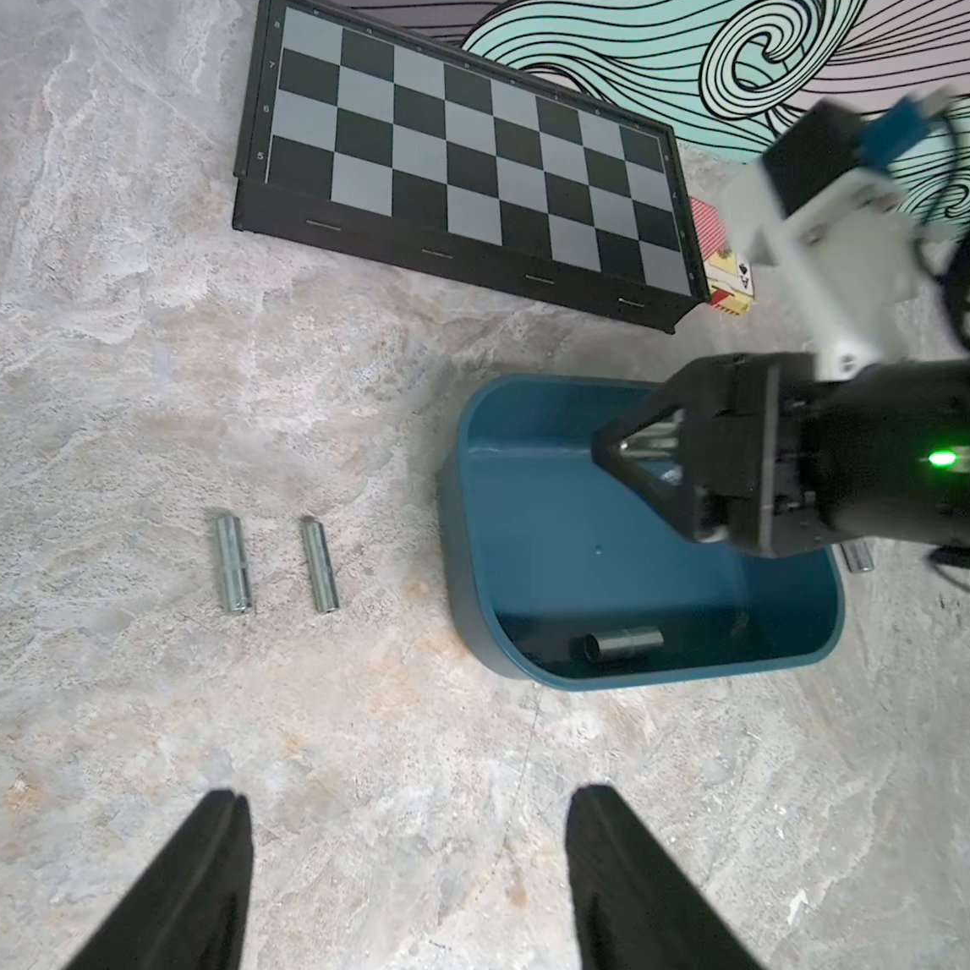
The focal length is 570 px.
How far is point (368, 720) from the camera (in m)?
0.30
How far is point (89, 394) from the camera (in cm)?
30.9
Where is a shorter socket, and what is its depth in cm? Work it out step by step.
Position in the image: (227, 530)
Edges: (229, 513), (237, 613)
Apparent size = sqrt((237 - 229)**2 + (613 - 513)**2) = 100 px
Actual size ~ 4.8 cm
Depth = focal length * actual size / apparent size = 570 * 4.8 / 100 = 27.4 cm
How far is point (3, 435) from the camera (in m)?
0.29
